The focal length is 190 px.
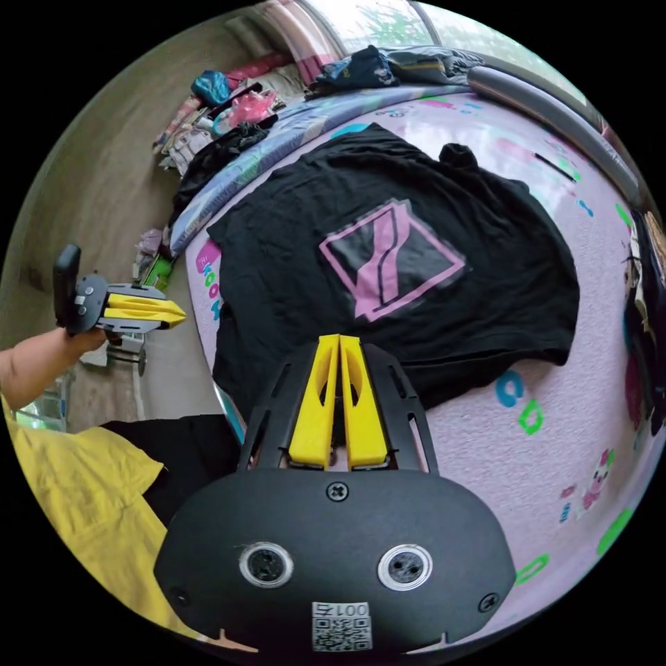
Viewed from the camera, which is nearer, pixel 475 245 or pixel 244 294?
pixel 475 245

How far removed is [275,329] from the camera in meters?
0.28

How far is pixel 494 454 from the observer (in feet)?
0.50

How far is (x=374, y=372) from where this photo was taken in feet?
0.29

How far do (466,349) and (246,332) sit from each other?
1.015 ft

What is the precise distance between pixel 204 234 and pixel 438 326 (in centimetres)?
67.4

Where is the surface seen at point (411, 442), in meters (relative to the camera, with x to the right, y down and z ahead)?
(0.027, 0.036, 0.061)

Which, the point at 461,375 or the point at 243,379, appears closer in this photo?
the point at 461,375

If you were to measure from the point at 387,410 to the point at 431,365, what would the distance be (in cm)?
14.8

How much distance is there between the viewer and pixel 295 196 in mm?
356

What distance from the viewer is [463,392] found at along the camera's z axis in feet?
0.60

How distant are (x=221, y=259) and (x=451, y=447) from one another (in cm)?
53.7

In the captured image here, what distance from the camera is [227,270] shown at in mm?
363

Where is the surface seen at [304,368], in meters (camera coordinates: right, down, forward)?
(-0.015, 0.013, 0.092)

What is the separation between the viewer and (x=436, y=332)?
20.4 centimetres

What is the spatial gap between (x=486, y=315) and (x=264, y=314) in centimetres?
31.1

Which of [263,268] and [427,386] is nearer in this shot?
[427,386]

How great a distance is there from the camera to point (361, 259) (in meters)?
0.26

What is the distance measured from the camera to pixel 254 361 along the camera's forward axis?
0.27 meters

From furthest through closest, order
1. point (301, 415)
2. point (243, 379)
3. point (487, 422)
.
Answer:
point (243, 379)
point (487, 422)
point (301, 415)

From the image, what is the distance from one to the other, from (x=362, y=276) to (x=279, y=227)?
0.23 meters

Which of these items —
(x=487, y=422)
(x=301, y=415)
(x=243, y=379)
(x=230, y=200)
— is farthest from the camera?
(x=230, y=200)

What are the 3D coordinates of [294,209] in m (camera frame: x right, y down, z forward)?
(-0.086, -0.270, 0.345)
